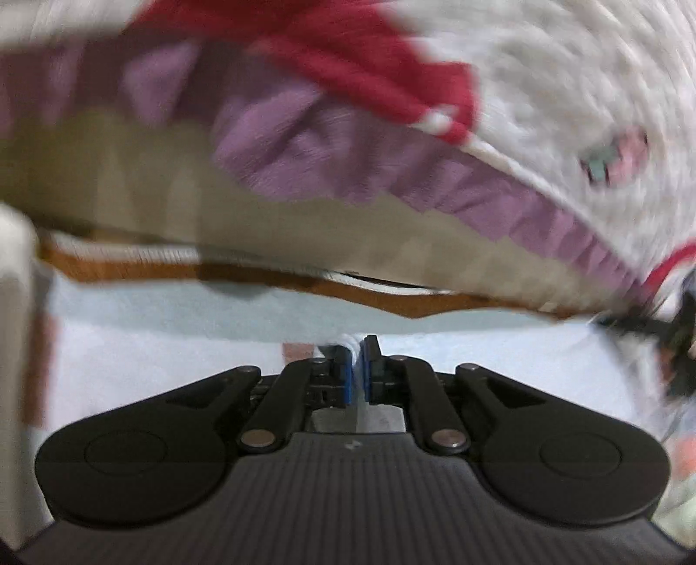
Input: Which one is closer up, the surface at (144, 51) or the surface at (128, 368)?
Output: the surface at (144, 51)
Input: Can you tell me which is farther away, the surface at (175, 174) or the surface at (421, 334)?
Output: the surface at (421, 334)
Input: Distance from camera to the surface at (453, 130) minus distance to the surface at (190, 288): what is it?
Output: -37 millimeters
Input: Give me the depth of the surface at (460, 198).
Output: 196 millimeters
